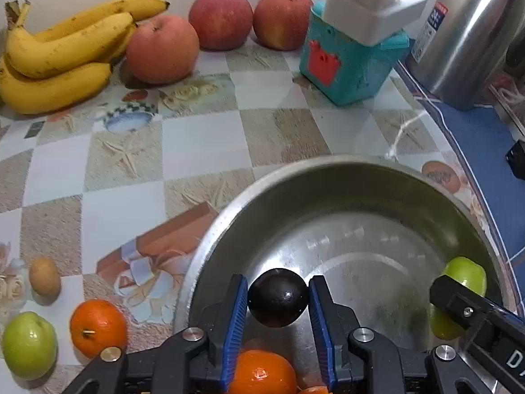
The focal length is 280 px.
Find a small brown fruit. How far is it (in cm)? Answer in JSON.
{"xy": [45, 276], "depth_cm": 12.6}
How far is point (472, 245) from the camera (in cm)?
17.6
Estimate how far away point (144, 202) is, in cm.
17.9
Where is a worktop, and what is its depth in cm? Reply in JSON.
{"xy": [126, 163], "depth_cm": 19.0}
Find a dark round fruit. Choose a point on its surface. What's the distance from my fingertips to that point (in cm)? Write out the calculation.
Where the fingertips would meet: at (273, 281), depth ≈ 13.1 cm
Dark round fruit: at (277, 297), depth ≈ 11.3 cm
Forward = object depth - fingertip depth = 11.3 - 13.1 = -1.8 cm
Right of the fingertips ≈ 0.2 cm
Down from the fingertips ≈ 0.2 cm
Distance = √(forward² + right² + down²) = √((-1.8)² + 0.2² + 0.2²) = 1.8 cm
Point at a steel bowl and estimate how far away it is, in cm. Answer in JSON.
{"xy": [359, 171], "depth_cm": 18.5}
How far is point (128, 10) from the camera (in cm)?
20.0
